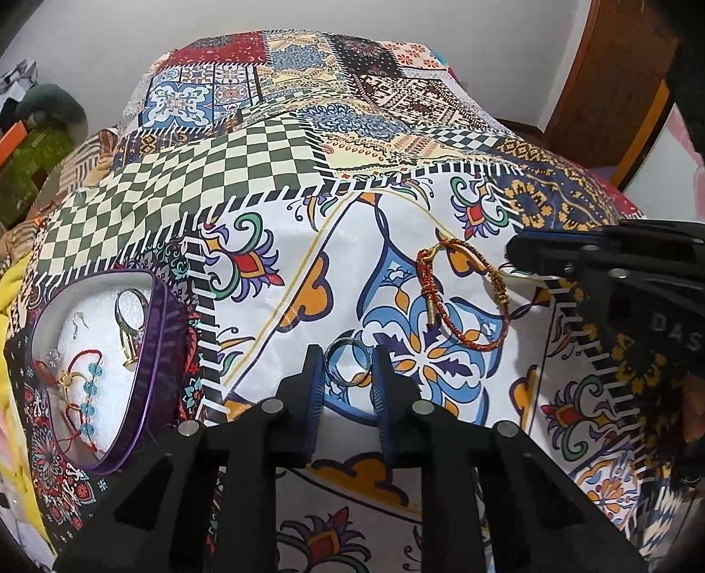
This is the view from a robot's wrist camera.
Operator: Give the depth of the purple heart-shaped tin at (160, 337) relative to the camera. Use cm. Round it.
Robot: roughly 10 centimeters
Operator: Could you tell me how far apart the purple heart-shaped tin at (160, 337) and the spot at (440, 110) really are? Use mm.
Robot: roughly 542 millimeters
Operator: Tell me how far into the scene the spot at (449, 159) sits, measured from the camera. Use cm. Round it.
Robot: roughly 17 centimeters
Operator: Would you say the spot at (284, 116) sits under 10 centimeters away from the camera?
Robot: no
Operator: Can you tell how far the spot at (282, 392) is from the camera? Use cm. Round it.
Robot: roughly 9 centimeters
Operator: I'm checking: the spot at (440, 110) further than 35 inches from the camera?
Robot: no
